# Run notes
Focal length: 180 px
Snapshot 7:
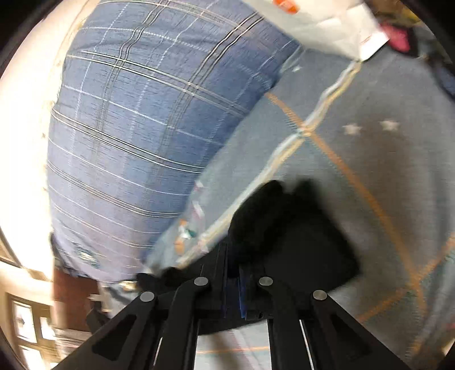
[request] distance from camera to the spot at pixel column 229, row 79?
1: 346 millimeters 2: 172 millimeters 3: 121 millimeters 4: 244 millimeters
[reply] 4: 244 millimeters
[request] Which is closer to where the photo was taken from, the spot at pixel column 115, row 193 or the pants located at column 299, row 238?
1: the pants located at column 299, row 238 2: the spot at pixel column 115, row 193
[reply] 1: the pants located at column 299, row 238
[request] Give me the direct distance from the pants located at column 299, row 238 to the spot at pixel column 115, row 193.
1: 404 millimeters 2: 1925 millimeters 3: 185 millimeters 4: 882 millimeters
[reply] 1: 404 millimeters
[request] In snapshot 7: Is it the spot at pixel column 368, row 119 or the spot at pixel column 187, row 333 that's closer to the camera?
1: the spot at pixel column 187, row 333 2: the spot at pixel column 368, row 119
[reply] 1: the spot at pixel column 187, row 333
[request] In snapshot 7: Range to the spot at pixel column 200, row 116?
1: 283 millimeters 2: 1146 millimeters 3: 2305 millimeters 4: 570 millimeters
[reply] 1: 283 millimeters
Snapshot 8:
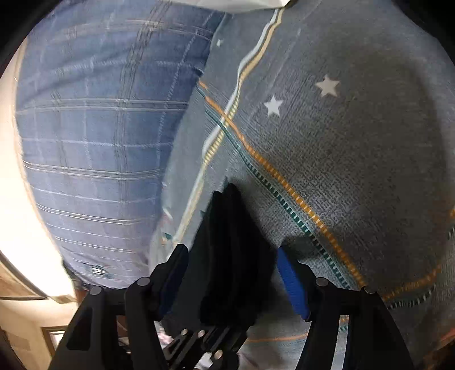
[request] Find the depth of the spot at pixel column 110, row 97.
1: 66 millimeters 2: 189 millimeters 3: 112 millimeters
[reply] 2: 189 millimeters
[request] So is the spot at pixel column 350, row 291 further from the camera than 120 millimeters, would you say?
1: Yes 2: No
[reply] 2: No
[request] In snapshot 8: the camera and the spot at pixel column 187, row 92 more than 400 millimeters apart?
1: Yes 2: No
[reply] 2: No
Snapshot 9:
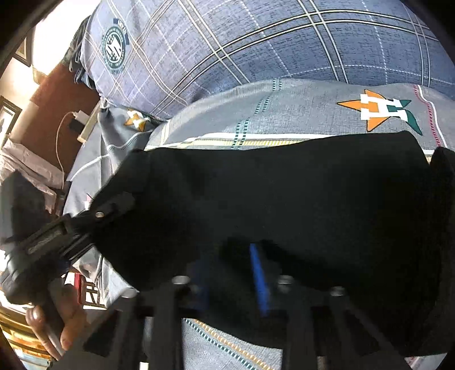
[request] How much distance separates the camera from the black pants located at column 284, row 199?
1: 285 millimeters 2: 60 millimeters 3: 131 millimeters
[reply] 3: 131 millimeters
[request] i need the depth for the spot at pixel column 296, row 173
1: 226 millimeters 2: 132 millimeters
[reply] 2: 132 millimeters
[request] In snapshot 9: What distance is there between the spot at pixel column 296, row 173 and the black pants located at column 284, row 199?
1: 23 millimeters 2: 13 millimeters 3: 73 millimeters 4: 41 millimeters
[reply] 1: 23 millimeters
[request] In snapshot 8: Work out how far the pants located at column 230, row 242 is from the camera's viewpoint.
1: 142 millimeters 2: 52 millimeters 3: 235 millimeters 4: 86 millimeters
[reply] 1: 142 millimeters
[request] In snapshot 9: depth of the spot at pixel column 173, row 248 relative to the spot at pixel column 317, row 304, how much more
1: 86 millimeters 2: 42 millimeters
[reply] 1: 86 millimeters
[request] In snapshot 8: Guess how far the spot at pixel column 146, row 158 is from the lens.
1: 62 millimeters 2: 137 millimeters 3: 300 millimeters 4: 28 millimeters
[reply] 3: 300 millimeters
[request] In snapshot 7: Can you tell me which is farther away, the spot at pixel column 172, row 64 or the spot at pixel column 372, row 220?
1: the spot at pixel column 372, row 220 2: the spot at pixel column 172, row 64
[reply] 2: the spot at pixel column 172, row 64
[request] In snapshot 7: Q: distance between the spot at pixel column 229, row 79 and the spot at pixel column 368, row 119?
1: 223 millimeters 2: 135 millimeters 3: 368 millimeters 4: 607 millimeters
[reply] 1: 223 millimeters
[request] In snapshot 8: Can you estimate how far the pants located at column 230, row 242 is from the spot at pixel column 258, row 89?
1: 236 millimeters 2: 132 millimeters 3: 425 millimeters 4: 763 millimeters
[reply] 2: 132 millimeters
